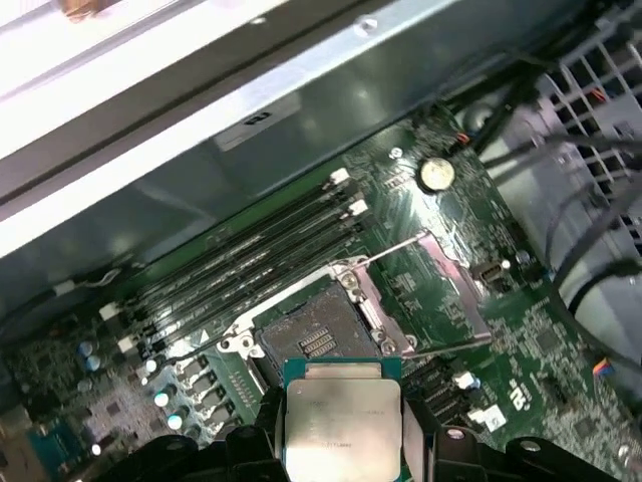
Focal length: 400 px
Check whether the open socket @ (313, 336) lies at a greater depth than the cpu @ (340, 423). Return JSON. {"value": true}
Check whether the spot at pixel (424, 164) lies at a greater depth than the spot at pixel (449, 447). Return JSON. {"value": true}
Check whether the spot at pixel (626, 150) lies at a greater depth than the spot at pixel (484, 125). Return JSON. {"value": false}
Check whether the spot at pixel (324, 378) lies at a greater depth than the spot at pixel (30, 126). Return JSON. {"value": false}
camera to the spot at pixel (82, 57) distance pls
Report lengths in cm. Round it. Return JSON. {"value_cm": 25}
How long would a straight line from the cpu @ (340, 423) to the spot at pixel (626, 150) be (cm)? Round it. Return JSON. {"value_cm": 22}
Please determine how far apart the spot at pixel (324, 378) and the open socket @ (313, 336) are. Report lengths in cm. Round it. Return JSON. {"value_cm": 8}
